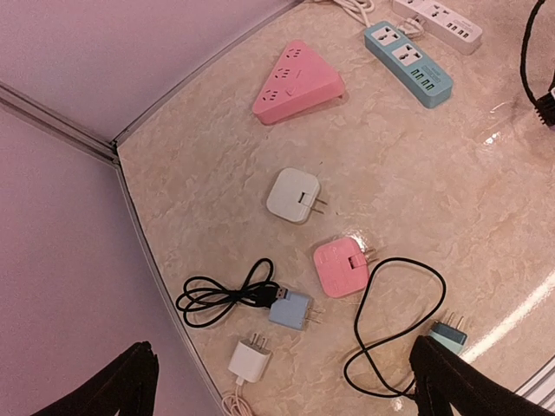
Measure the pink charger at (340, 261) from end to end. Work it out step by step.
Real size ≈ 6.5 cm
Endpoints: (333, 241), (351, 292)
Size in the image = sqrt((351 - 333)^2 + (292 - 241)^2) = 54 px
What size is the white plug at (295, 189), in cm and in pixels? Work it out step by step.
Real size ≈ 6.5 cm
Endpoints: (284, 219), (302, 172)
Size in the image = sqrt((302 - 284)^2 + (219 - 172)^2) = 50 px
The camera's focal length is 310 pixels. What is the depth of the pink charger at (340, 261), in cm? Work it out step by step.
Distance = focal length * real size / size in the image = 310 * 6.5 / 54 = 37.3 cm
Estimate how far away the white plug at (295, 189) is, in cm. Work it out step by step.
Distance = focal length * real size / size in the image = 310 * 6.5 / 50 = 40.3 cm
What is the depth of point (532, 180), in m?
0.30
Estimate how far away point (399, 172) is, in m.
0.37
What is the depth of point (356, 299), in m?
0.35
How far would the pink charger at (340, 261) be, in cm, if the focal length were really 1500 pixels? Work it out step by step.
Distance = focal length * real size / size in the image = 1500 * 6.5 / 54 = 180.6 cm
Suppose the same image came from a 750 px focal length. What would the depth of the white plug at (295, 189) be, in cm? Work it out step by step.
Distance = focal length * real size / size in the image = 750 * 6.5 / 50 = 97.5 cm
